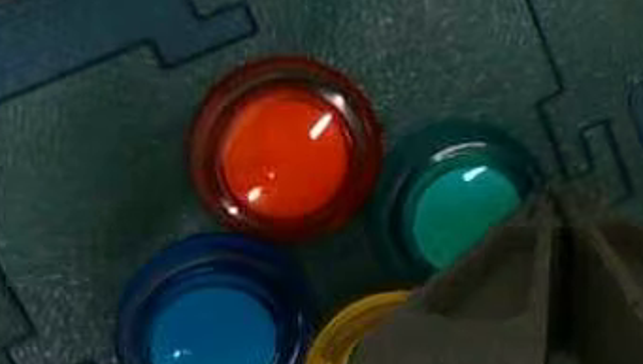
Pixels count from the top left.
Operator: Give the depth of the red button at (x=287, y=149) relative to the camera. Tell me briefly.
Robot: 138mm from the camera.
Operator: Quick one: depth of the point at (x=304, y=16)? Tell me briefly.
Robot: Roughly 141mm from the viewpoint.
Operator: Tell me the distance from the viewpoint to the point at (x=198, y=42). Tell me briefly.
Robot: It's about 141mm away.
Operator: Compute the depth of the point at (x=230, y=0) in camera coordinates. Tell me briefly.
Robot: The point at (x=230, y=0) sits about 139mm away.
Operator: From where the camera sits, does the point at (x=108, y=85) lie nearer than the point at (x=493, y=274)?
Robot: No
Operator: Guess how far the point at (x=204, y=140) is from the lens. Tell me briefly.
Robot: Roughly 142mm.
